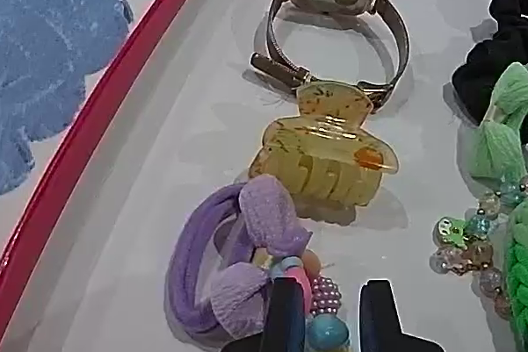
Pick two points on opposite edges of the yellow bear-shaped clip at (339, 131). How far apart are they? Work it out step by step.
Real size ~ 3.8 cm
Edges: (306, 198), (360, 91)
Apparent size = sqrt((360 - 306)**2 + (198 - 91)**2) = 120 px
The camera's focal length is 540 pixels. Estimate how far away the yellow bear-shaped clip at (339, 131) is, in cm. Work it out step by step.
Depth = focal length * real size / apparent size = 540 * 3.8 / 120 = 17.1 cm
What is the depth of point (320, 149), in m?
0.16
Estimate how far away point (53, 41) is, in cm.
16.5
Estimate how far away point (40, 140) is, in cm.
15.0
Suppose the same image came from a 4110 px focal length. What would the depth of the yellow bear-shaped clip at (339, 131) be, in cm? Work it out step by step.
Depth = focal length * real size / apparent size = 4110 * 3.8 / 120 = 130.2 cm
